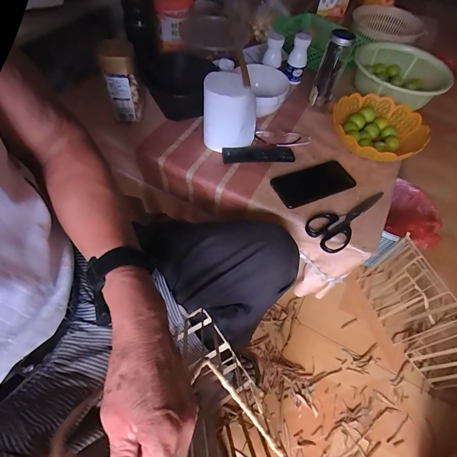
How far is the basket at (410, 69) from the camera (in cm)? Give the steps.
Opposite edges: (354, 55), (452, 86)
Actual span across the line of sight ~ 26.5 cm
Apparent span = sqrt((452 - 354)**2 + (86 - 55)**2) = 103 px
Focal length ~ 300 px
Depth = focal length * actual span / apparent span = 300 * 26.5 / 103 = 77.2 cm
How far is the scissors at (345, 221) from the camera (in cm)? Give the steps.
Opposite edges: (306, 223), (382, 196)
Actual span across the line of sight ~ 15.0 cm
Apparent span = sqrt((382 - 306)**2 + (223 - 196)**2) = 81 px
Depth = focal length * actual span / apparent span = 300 * 15.0 / 81 = 55.6 cm
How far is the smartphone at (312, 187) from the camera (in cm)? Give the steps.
Opposite edges: (278, 195), (348, 172)
Actual span across the line of sight ~ 14.4 cm
Apparent span = sqrt((348 - 278)**2 + (195 - 172)**2) = 74 px
Depth = focal length * actual span / apparent span = 300 * 14.4 / 74 = 58.4 cm
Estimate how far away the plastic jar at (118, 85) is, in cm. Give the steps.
Opposite edges: (112, 39), (129, 122)
Actual span across the line of sight ~ 16.8 cm
Apparent span = sqrt((129 - 112)**2 + (122 - 39)**2) = 85 px
Depth = focal length * actual span / apparent span = 300 * 16.8 / 85 = 59.3 cm
